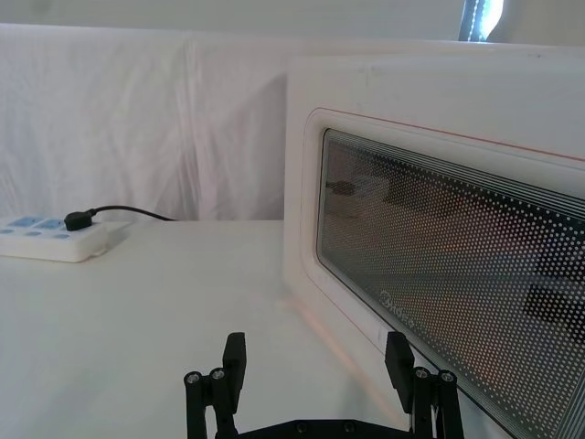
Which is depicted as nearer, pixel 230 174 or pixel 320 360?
pixel 320 360

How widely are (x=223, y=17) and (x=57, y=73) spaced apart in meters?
0.355

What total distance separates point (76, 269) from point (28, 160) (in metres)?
0.288

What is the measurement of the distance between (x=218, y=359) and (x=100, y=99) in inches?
19.43

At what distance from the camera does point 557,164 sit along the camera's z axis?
0.142 meters

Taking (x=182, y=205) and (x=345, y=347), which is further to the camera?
(x=182, y=205)

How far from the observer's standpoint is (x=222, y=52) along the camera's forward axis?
59.1 cm

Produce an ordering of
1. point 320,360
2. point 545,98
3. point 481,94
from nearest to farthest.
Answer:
point 545,98 → point 481,94 → point 320,360

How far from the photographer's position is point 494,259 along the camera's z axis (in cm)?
18.2

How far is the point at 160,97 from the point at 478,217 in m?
0.561

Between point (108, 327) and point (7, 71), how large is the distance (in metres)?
0.485

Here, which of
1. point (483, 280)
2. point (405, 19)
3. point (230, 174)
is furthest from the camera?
point (405, 19)

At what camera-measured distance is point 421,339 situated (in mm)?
234

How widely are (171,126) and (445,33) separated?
65.5 cm

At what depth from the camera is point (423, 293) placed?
0.752 ft

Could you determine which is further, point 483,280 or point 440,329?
point 440,329

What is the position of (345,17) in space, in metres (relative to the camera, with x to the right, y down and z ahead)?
(0.108, -0.447, 0.798)

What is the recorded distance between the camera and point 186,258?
491 mm

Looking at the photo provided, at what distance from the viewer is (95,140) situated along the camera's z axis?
0.611m

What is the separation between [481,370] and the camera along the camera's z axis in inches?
7.69

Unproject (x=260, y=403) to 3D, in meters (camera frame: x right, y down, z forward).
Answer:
(-0.027, 0.140, 0.274)

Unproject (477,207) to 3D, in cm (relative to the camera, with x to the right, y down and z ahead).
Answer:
(9.3, -0.6, 18.5)

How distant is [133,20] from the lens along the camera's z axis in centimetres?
72.6
